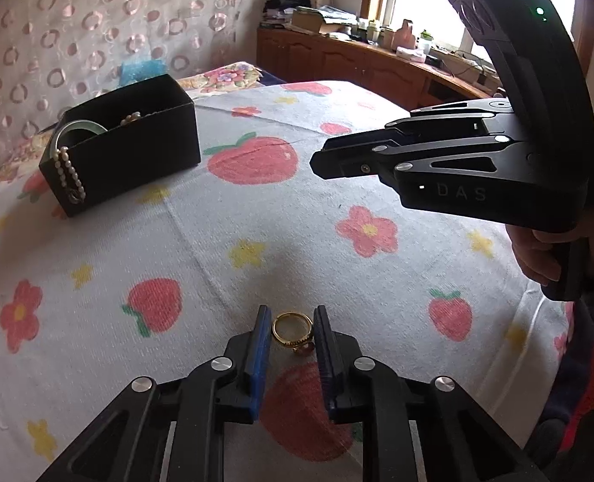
Please compute the straight-line distance between the point at x=493, y=215 and the point at x=245, y=87. [cm] No need to be exact.
Approximately 126 cm.

Please tell me the depth of the point at x=352, y=91 as seen from the camera. [cm] No need to be exact.
Approximately 37 cm.

If I'm looking through this camera, how far away is the point at x=171, y=62? [cm] No need to be exact.
Approximately 146 cm.

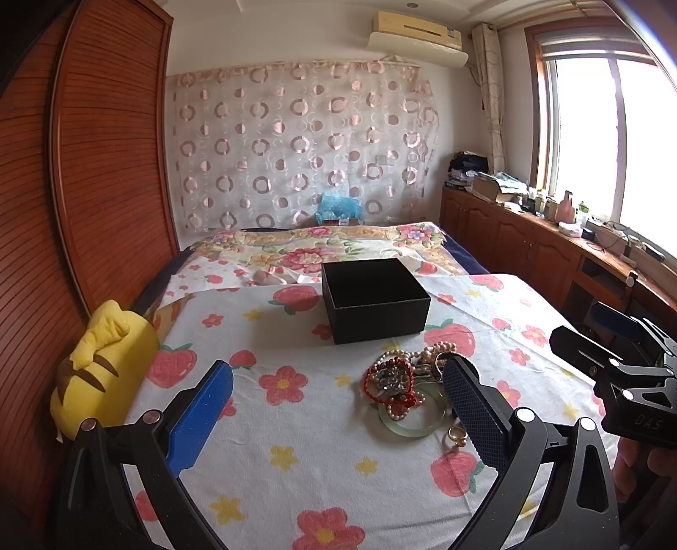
Please compute the straight-line distance between the point at x=511, y=182 and the point at x=143, y=372. [cm] No need to be exact.
Approximately 217 cm.

Please tell me the depth of the point at x=486, y=108 as seen from the camera. [cm] No need to be exact.
Approximately 155 cm.

If I'm looking through this camera, how far away is the point at x=358, y=503? [cm] No need to be exact.
Approximately 16 cm.

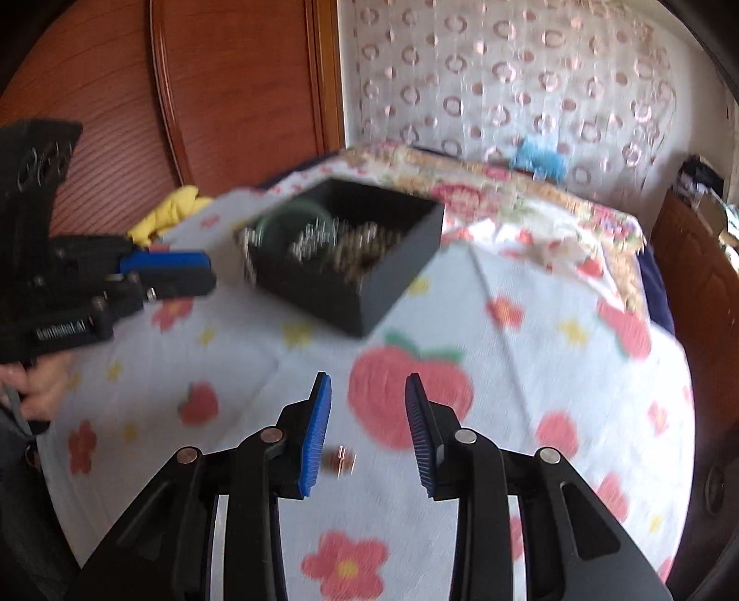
Please compute the straight-line distance between the point at x=328, y=299 and the point at x=477, y=222. [cm] No need to be exact.
Approximately 73 cm.

Please tell me the depth of the point at x=384, y=482 as seen from the camera. [cm] No need to be exact.
Approximately 13 cm.

If I'm looking through this camera, how far away is the point at x=477, y=222? [cm] No need to be exact.
Approximately 77 cm.

